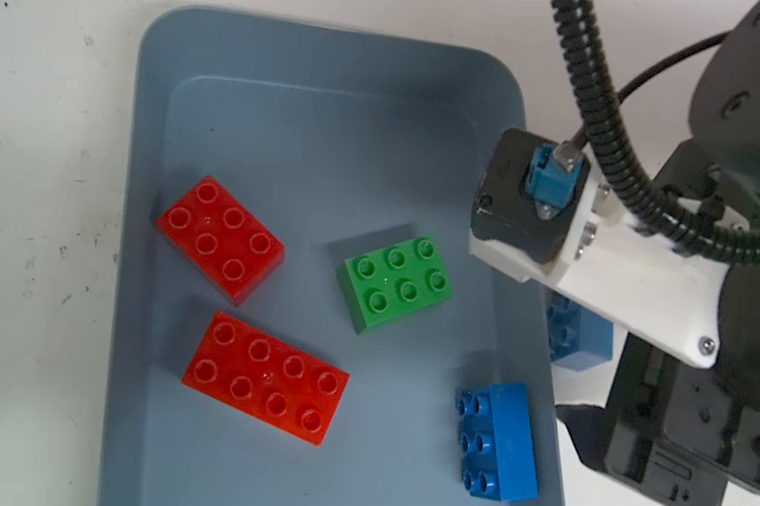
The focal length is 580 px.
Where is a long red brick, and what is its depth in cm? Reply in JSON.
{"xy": [264, 376], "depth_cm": 24.9}
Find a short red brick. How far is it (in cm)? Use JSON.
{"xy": [220, 238], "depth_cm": 26.1}
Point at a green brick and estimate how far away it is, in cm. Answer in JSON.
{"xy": [398, 284], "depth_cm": 27.7}
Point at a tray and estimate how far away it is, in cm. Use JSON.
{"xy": [327, 36], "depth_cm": 29.3}
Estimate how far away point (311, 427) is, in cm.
25.0
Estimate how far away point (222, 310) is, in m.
0.272
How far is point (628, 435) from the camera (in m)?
0.204
